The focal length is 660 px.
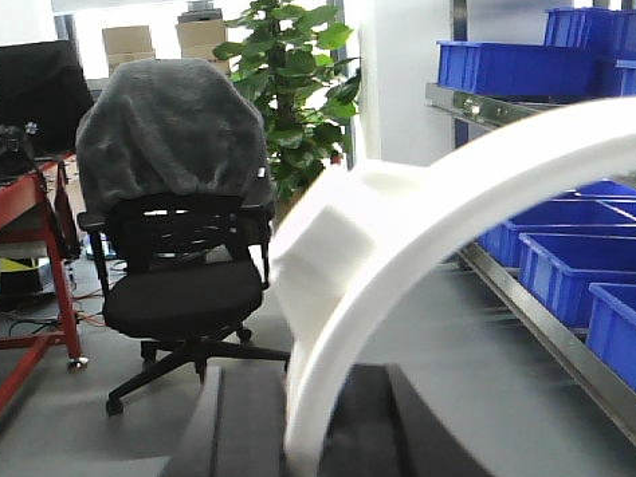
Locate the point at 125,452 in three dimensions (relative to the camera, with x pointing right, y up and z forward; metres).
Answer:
(-0.573, -0.638, 1.985)

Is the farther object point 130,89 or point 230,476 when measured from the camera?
point 130,89

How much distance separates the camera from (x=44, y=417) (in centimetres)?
221.9

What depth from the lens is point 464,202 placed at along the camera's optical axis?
80 millimetres

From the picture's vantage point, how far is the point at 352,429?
0.300 feet

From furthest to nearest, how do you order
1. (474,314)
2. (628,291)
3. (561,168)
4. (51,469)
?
(474,314) → (51,469) → (628,291) → (561,168)

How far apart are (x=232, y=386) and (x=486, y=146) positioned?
1.96 inches

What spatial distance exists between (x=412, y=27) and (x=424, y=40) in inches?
3.02

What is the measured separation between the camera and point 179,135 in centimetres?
231.8

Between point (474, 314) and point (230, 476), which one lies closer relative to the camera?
point (230, 476)

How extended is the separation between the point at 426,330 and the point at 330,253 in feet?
8.865

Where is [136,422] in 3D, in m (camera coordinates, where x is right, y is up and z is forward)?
(-0.582, -0.592, 2.131)

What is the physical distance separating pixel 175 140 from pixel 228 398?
2.295 meters

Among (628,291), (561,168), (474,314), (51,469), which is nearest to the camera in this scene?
(561,168)

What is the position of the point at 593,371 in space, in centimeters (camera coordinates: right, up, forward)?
(65.6, -31.9, 162.2)

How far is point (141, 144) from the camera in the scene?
2192mm

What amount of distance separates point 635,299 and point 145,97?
63.20 inches

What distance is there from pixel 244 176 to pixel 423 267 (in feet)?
7.665

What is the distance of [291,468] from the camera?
0.279 feet

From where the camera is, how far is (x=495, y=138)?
94mm

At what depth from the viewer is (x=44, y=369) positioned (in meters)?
2.554

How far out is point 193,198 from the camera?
7.590 ft

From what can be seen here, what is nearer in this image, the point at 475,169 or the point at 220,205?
the point at 475,169
